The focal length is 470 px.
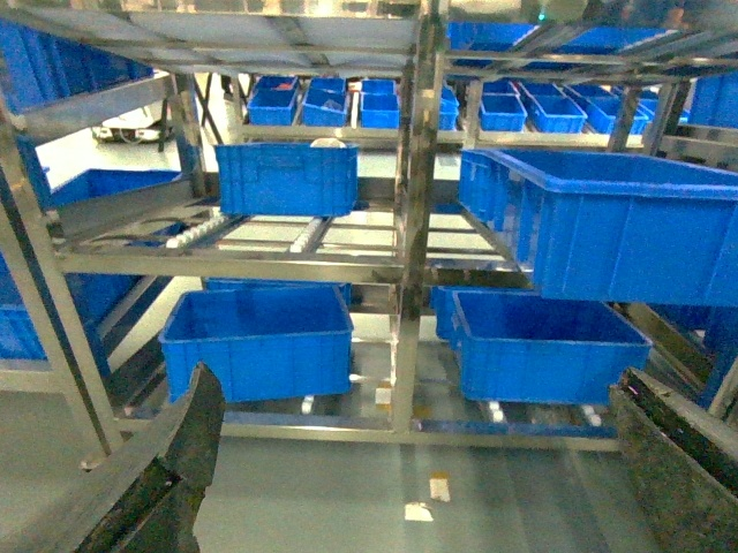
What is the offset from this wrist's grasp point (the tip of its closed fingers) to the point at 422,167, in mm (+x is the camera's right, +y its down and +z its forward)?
(57, -209, 621)

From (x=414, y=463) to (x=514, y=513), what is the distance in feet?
0.95

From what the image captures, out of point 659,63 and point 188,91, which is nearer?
point 659,63

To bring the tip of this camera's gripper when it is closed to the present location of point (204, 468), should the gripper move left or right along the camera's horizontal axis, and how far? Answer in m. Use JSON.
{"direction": "left", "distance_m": 0.043}

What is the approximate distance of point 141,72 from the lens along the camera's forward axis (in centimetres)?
123.6

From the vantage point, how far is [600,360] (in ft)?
3.61

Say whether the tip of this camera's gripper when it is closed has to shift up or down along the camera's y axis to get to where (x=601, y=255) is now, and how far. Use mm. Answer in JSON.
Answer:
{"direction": "up", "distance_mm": 69}

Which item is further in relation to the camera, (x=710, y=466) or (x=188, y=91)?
(x=188, y=91)

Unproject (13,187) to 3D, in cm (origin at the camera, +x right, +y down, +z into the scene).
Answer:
(-61.5, -16.9, 77.5)

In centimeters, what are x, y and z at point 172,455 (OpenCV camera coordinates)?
(-3.6, 2.9, 8.0)

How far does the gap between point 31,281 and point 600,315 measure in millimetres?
1345

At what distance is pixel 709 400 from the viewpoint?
1.01 metres

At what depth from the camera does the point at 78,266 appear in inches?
33.38

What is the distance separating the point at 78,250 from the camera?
0.85 meters

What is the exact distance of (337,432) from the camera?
1.06 metres

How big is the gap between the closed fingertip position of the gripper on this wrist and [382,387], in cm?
124.6

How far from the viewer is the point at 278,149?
1.06 metres

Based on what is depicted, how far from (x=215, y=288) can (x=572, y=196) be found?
1063 mm

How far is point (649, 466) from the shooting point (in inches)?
3.41

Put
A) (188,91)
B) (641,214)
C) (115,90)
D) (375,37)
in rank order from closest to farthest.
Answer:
(641,214), (375,37), (115,90), (188,91)

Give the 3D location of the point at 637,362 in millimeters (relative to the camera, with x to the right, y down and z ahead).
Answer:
(605, 177, 1095)

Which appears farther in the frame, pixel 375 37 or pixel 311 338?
pixel 311 338

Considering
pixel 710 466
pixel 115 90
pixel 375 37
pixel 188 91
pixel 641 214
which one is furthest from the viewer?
pixel 188 91

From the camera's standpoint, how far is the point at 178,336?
113.9 cm

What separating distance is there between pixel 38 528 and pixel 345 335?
1018 mm

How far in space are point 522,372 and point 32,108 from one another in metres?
1.12
